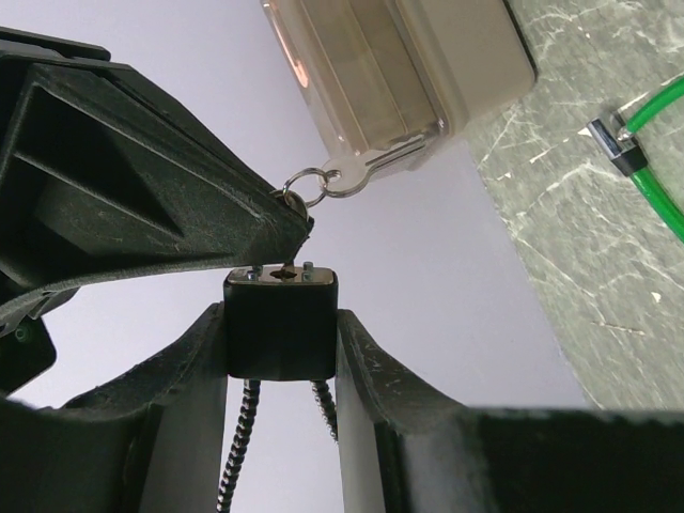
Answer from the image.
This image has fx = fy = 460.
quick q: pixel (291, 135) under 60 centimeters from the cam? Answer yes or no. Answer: No
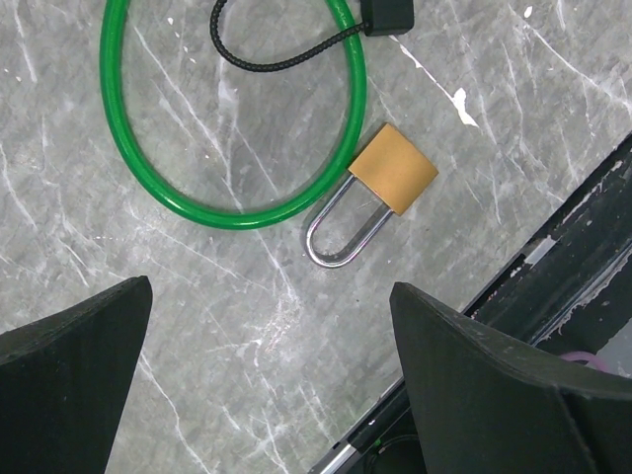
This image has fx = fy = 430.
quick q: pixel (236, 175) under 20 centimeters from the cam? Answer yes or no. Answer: No
